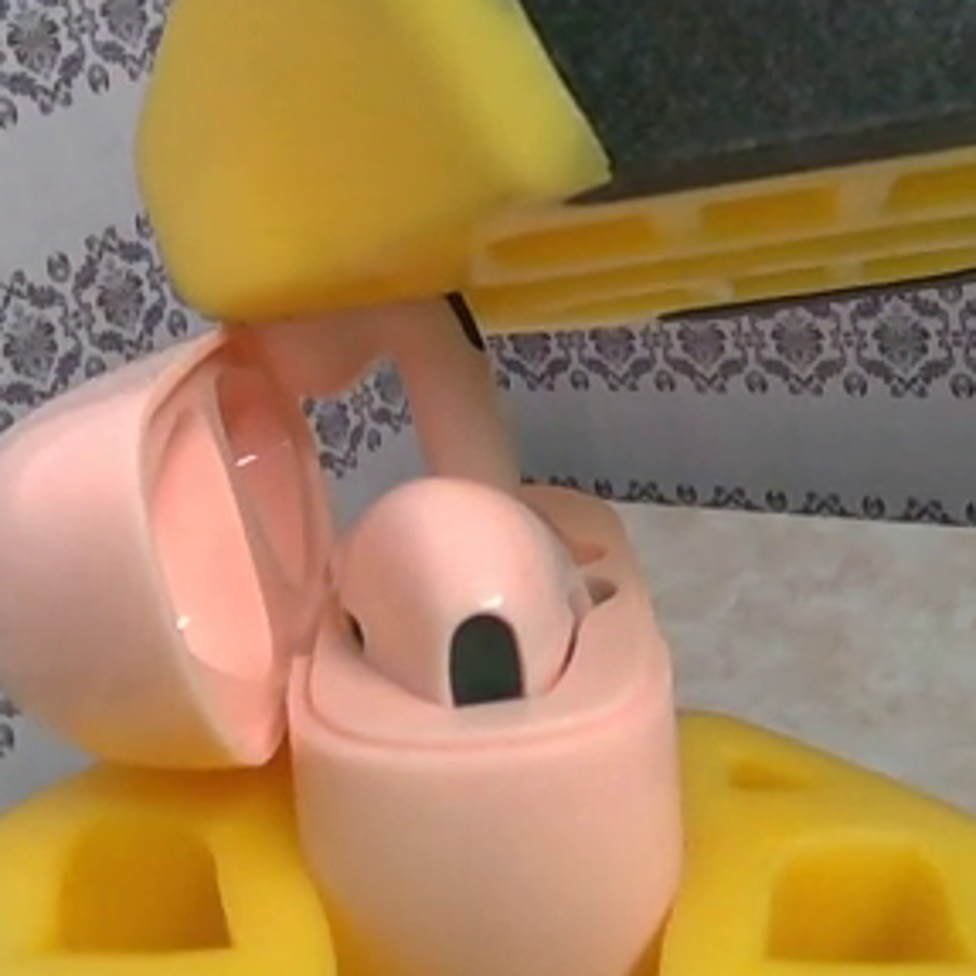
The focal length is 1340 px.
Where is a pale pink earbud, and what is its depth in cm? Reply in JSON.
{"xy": [460, 596], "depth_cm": 6.7}
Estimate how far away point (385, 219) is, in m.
0.073
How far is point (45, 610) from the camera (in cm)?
7.0
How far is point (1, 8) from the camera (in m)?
0.628
